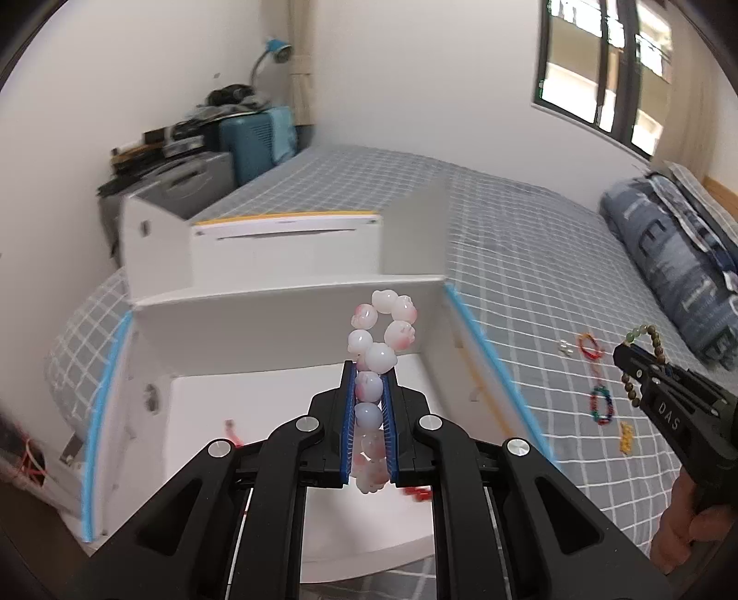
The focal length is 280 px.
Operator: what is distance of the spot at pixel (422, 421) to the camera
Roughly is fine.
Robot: about 0.08 m
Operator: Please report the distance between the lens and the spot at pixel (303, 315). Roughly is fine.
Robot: about 0.28 m
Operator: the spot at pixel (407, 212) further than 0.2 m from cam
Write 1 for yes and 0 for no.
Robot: 1
